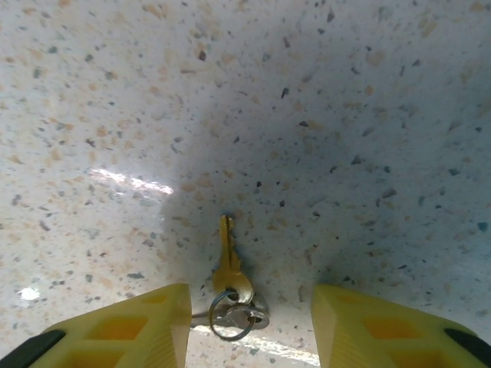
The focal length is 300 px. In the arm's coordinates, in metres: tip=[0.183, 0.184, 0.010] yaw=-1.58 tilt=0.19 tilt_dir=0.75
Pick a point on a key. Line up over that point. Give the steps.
Key: pixel (227, 277)
Where the gripper would land: (251, 298)
Gap right in the image ≈ -0.007 m
Gap up in the image ≈ 0.007 m
Image right, in the arm's axes = (cos(yaw), sin(yaw)) = (cos(-1.58), sin(-1.58)) = (-0.009, -1.000)
Image up, in the arm's axes = (-sin(yaw), cos(yaw)) = (1.000, -0.009)
Move = gap right * image right + gap up * image up = -0.007 * (-0.009, -1.000) + 0.007 * (1.000, -0.009) = (0.007, 0.007) m
New position = tip + move = (0.183, 0.184) + (0.007, 0.007) = (0.190, 0.191) m
Distance to move = sqrt(0.007^2 + 0.007^2) = 0.010 m
Lined up already (within 0.02 m)? 0.010 < 0.02, so yes
